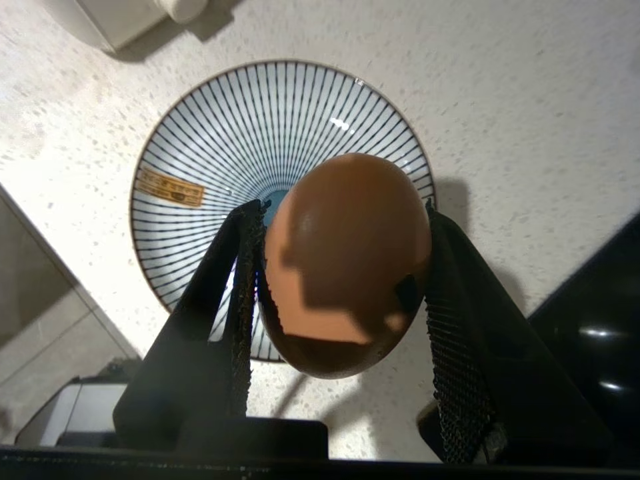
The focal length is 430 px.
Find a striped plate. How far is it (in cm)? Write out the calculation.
Location: (279, 115)
Opposite edges: (131, 219), (393, 107)
Span in pixels = sqrt((393 - 131)^2 + (219 - 107)^2) = 285 px
Physical span ≈ 17.1 cm
Depth = focal length * physical span / span in pixels = 430 * 17.1 / 285 = 25.8 cm
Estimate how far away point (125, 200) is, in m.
0.285
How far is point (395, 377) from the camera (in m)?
0.277
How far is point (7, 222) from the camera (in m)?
1.112
